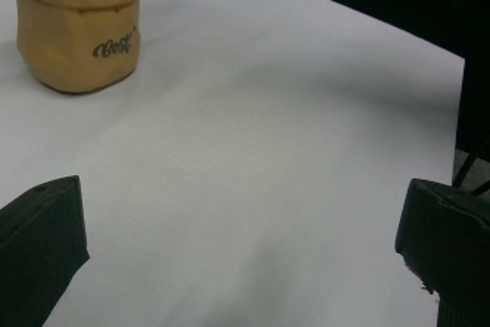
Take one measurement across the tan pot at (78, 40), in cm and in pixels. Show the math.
True span ≈ 8.0 cm
Edge pixels: (18, 46), (139, 46)
Span in pixels = 139 − 18 = 121 px
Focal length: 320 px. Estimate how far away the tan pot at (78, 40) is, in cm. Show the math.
Depth = focal length × true span ÷ span in pixels = 320 × 8.0 ÷ 121 = 21.2 cm
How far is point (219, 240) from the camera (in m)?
0.172
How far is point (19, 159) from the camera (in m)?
0.181
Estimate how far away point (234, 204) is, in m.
0.191
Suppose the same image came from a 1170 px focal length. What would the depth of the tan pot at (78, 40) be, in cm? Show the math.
Depth = focal length × true span ÷ span in pixels = 1170 × 8.0 ÷ 121 = 77.4 cm
